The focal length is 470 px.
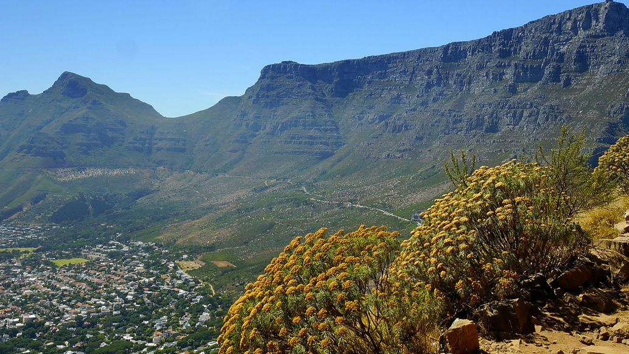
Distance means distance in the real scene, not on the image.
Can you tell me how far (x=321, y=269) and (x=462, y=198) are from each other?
328 centimetres

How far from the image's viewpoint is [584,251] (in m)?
8.19

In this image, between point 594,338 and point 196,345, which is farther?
point 196,345

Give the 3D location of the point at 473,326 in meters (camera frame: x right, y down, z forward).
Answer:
(2.00, 1.88, 6.35)

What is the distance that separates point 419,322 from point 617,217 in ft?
25.0

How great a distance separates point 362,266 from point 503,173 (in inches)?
143

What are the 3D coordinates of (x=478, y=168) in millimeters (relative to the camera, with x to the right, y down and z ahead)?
(3305, -218, 9809)

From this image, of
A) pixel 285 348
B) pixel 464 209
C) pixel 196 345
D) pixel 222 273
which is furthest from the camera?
pixel 222 273

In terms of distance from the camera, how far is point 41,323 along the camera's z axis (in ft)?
169

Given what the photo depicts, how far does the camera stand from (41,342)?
1821 inches

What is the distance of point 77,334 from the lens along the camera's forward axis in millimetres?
48572

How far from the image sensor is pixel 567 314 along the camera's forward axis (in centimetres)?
726

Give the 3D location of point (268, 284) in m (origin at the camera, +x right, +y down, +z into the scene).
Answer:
(-0.65, 1.42, 6.38)

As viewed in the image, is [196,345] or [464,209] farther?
[196,345]

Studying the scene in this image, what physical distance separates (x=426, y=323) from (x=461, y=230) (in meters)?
1.61

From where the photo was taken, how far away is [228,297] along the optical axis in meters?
60.1

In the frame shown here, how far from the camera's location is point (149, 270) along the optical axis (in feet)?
250

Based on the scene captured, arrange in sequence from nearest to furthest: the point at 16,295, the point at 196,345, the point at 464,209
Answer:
the point at 464,209 < the point at 196,345 < the point at 16,295

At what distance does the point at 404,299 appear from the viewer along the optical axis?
6498 mm

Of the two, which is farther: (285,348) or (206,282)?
(206,282)

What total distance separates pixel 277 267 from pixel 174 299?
58456 mm

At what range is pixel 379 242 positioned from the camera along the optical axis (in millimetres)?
7080

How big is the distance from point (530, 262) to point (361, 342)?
362cm
